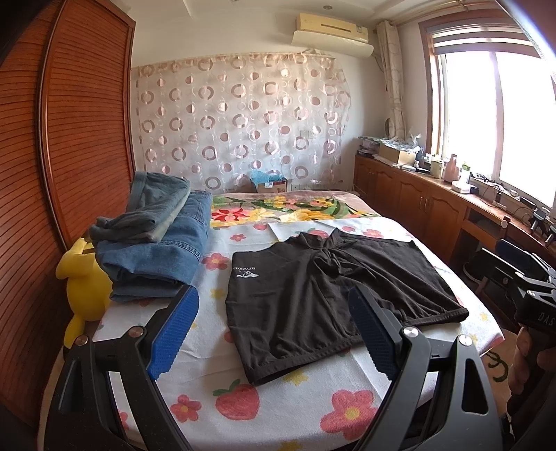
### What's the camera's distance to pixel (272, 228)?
51.7 centimetres.

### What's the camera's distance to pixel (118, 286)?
26.9 centimetres.

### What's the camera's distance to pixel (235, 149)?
193.9 centimetres.

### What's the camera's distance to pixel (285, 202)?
136.8 centimetres.

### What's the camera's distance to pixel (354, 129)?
201.3 centimetres.

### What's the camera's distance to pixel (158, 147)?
178.5 centimetres.

